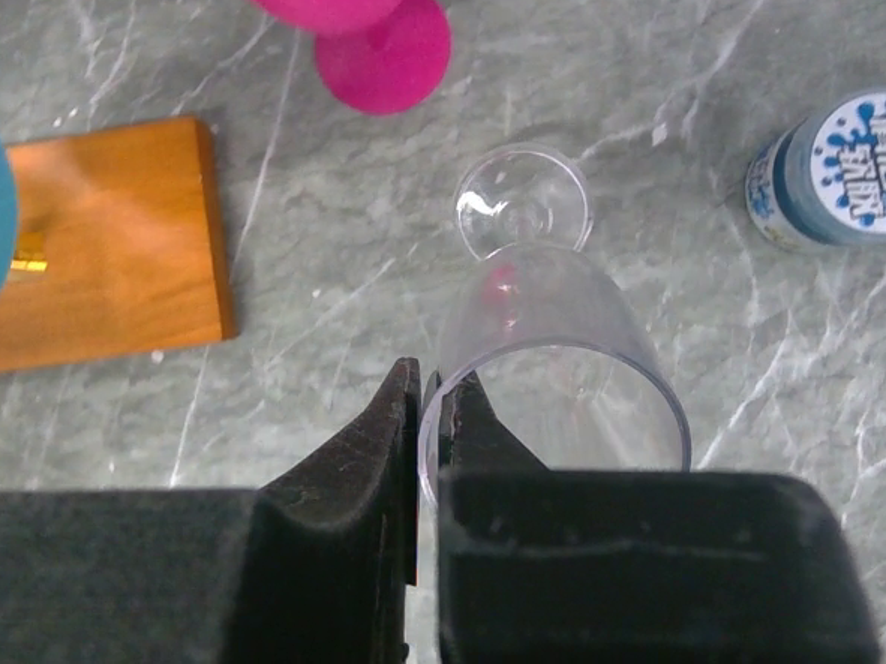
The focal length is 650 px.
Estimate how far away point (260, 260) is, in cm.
35.7
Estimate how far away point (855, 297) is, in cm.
33.4
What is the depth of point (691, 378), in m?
0.34
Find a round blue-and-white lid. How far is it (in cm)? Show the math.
Pixel: (885, 153)
Edges: (883, 92), (883, 234)
Span in pixels = 234 - 92 = 142 px
True span ≈ 5.9 cm
Distance from the camera = focal length · true span / span in pixels = 650 · 5.9 / 142 = 27.0 cm
